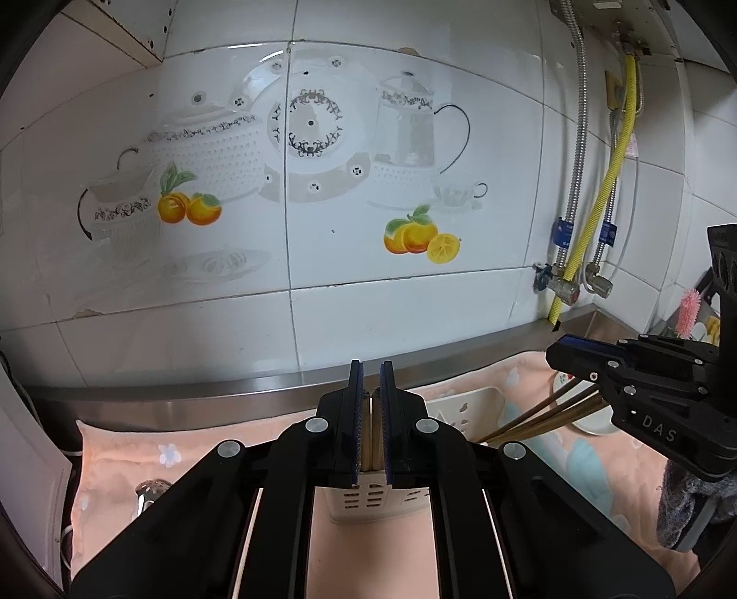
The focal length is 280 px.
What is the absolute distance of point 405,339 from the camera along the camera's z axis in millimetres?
362

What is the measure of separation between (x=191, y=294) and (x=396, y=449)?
10.23 inches

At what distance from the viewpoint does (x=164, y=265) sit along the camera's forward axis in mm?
222

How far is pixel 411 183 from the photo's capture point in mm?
271

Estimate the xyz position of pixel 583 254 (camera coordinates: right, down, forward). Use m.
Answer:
(0.373, -0.077, 0.392)

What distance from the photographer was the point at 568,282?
0.353 meters

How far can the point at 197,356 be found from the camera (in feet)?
0.903

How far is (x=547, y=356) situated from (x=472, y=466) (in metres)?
0.131

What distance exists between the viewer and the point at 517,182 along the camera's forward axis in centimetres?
31.3

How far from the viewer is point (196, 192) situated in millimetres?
206

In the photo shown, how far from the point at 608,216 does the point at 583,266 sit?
0.107 m

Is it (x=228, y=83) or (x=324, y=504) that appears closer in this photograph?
(x=228, y=83)

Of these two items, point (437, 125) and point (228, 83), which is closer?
point (228, 83)

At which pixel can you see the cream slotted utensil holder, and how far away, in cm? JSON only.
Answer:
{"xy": [369, 500], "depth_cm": 22.4}

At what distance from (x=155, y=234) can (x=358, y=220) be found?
202 mm

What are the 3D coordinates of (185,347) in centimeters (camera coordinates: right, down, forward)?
(-20.8, 5.6, 26.5)

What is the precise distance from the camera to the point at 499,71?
0.767ft

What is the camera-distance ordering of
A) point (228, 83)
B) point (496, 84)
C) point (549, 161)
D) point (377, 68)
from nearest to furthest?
point (228, 83) < point (377, 68) < point (496, 84) < point (549, 161)
